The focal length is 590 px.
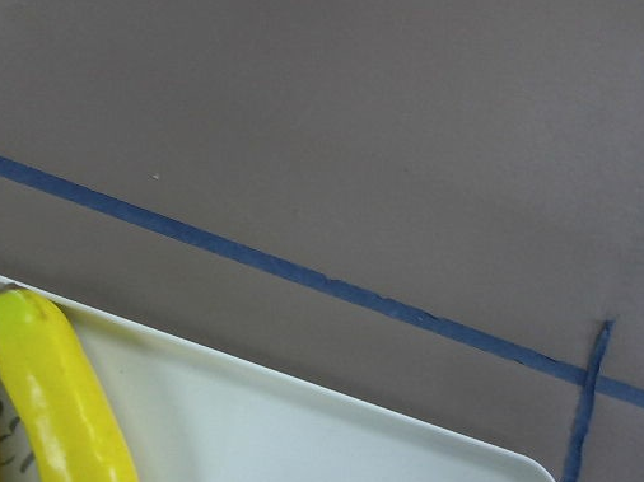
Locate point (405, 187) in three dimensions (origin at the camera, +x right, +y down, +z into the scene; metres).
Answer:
(0.048, -0.031, 0.349)

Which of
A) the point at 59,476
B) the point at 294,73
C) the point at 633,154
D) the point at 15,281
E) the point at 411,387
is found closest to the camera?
the point at 59,476

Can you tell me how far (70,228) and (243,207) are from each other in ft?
0.300

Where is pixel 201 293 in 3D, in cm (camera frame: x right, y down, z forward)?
(-6.4, 2.8, 31.0)

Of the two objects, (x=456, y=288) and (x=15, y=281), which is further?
(x=456, y=288)

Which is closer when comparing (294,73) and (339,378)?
(339,378)

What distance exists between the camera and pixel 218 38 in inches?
13.52

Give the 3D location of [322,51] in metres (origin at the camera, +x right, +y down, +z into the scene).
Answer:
(0.000, -0.112, 0.356)

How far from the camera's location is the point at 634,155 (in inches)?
15.28

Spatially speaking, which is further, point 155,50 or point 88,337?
point 155,50

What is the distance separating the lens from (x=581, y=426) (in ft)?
1.117

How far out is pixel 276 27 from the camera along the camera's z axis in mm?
353

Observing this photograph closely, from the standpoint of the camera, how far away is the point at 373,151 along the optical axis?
34.9cm

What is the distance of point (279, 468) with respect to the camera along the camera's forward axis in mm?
297

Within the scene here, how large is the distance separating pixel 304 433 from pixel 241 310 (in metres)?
0.072

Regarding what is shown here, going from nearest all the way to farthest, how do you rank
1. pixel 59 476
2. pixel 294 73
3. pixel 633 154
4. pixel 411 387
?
pixel 59 476, pixel 411 387, pixel 294 73, pixel 633 154

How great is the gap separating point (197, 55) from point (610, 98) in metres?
0.261

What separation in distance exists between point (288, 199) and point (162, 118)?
82mm

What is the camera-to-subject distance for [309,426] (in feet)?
1.000

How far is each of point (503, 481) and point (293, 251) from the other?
0.555 feet

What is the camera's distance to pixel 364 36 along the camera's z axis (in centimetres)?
36.4

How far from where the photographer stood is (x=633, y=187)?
383 millimetres

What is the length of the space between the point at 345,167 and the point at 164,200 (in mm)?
104
